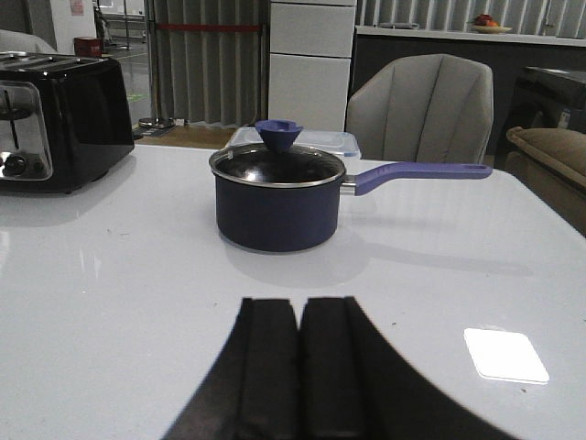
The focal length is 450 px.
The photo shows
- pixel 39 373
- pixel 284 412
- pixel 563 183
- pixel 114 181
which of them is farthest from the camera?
pixel 563 183

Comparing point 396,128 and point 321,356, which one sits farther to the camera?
point 396,128

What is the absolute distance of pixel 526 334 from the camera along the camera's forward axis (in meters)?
0.430

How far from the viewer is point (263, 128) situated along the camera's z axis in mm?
579

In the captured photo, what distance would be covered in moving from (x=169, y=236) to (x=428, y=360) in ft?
1.114

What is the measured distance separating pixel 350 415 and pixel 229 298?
388 mm

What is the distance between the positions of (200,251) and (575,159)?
50.92 inches

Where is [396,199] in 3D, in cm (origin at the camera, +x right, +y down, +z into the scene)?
(17.2, -1.6, 73.1)

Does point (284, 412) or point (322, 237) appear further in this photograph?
point (322, 237)

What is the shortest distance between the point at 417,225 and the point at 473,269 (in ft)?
0.401

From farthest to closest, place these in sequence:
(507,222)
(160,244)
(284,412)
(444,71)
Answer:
1. (444,71)
2. (507,222)
3. (160,244)
4. (284,412)

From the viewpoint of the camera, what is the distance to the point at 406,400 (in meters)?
0.079

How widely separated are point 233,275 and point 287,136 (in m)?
0.196

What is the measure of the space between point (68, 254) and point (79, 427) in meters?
0.256

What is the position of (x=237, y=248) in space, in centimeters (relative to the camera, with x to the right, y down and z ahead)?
(-6.4, 4.8, 55.1)

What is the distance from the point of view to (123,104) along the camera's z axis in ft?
2.630

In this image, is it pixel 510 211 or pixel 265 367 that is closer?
pixel 265 367

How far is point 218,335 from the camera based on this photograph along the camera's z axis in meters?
0.402

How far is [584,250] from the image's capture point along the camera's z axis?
0.598 meters

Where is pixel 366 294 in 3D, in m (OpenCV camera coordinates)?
(0.081, 0.090, 0.475)

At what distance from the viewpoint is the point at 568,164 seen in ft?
4.573

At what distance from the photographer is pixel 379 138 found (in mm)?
1584

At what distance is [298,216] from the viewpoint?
1.733 feet
